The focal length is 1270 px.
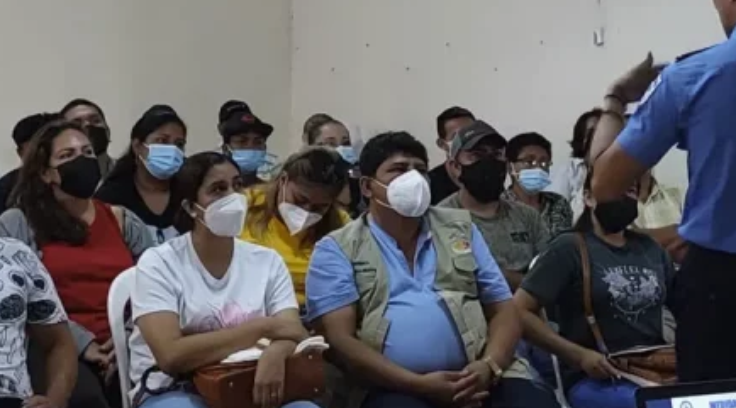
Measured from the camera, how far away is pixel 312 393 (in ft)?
9.94

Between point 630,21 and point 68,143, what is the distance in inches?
101

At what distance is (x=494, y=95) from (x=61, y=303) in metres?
3.16

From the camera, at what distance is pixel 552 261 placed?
3482mm

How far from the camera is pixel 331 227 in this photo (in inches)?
145

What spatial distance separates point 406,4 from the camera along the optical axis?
664 cm

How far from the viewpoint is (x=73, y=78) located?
21.9 ft

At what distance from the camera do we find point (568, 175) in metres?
5.38

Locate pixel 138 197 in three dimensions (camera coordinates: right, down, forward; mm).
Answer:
(-747, -22, 4155)

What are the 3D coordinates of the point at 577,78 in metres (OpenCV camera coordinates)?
(0.90, -0.54, 5.47)

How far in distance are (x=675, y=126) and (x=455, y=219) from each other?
114cm

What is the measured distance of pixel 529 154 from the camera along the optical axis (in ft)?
16.0

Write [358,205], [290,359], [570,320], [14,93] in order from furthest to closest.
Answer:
1. [14,93]
2. [358,205]
3. [570,320]
4. [290,359]

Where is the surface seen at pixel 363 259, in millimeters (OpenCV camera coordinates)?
(-11, 142, 3237)

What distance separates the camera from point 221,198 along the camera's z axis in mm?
3122

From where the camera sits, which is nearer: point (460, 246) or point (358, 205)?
point (460, 246)

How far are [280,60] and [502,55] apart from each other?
1916mm

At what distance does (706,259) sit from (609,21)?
3135 millimetres

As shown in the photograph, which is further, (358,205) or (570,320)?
(358,205)

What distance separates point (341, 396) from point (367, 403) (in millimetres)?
213

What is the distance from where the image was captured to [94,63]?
265 inches

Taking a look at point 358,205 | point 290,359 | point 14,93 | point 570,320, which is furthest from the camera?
point 14,93

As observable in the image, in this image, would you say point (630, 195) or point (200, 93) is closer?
point (630, 195)
